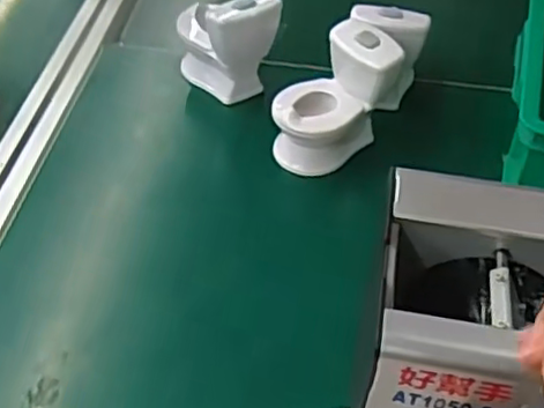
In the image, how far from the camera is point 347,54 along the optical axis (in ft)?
1.918

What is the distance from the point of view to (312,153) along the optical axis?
602mm

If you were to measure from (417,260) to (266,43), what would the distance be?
12.07 inches

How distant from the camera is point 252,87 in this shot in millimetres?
648

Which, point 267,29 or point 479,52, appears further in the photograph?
point 479,52

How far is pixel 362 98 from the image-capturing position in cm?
58.7

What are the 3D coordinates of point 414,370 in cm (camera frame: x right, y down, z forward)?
(6.4, 7.5, 32.1)

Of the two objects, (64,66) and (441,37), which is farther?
(441,37)

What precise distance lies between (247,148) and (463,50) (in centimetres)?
25.1

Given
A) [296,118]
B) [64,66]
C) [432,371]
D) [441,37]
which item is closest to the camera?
[432,371]

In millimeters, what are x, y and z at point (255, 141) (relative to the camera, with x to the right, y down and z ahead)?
(-15, -57, 656)

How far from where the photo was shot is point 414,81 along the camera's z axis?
692 mm

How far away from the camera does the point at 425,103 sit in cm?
67.5

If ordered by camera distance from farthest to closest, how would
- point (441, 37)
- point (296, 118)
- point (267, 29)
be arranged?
1. point (441, 37)
2. point (267, 29)
3. point (296, 118)

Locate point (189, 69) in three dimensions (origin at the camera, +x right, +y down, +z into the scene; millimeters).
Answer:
(-78, -127, 678)

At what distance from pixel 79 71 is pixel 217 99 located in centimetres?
14.1

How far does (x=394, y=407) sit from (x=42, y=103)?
0.434 meters

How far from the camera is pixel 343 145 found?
0.596m

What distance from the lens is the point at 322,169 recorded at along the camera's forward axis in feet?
1.998

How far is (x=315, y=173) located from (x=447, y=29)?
285 millimetres

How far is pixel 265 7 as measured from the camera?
60.0 centimetres

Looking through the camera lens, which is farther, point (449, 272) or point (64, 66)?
point (64, 66)

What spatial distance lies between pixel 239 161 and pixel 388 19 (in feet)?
0.590
